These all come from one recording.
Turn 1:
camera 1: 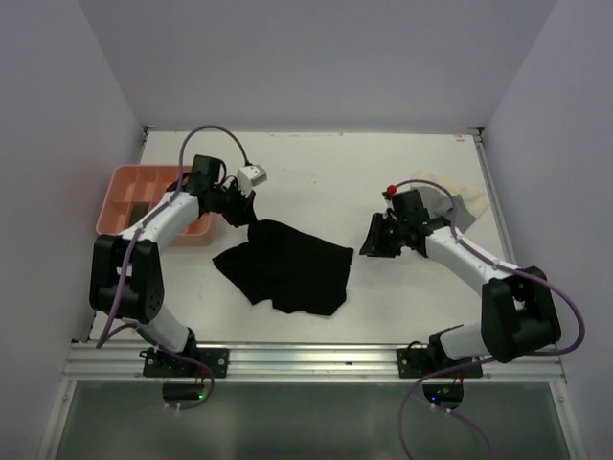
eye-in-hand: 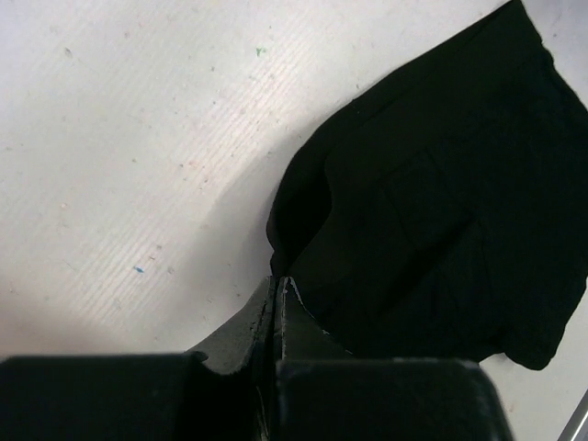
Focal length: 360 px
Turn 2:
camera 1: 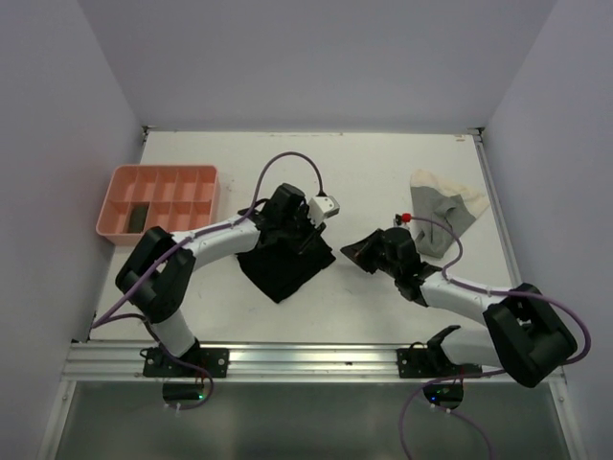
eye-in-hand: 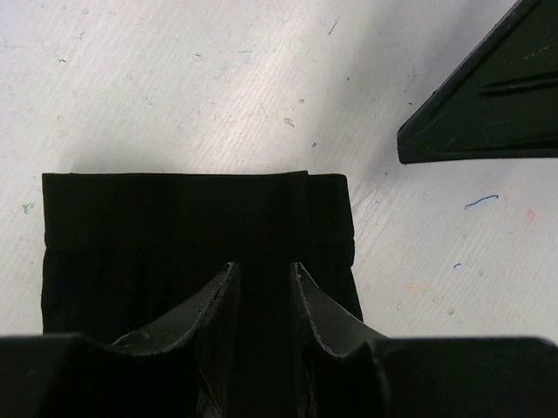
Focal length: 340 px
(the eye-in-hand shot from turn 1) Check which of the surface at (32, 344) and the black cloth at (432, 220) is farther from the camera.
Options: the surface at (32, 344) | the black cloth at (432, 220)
the black cloth at (432, 220)
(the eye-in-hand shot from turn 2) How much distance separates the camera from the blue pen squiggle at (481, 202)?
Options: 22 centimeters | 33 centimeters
22 centimeters
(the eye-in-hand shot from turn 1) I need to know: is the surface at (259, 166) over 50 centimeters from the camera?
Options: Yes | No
No
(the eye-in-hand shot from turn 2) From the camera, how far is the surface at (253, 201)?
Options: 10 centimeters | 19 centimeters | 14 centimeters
19 centimeters
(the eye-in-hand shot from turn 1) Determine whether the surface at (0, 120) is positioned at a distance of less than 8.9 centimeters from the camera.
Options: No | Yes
No
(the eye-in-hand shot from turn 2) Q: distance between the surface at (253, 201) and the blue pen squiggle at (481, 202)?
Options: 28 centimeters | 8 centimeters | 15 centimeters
15 centimeters
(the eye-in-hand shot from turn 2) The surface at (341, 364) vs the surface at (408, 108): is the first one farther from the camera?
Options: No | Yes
No
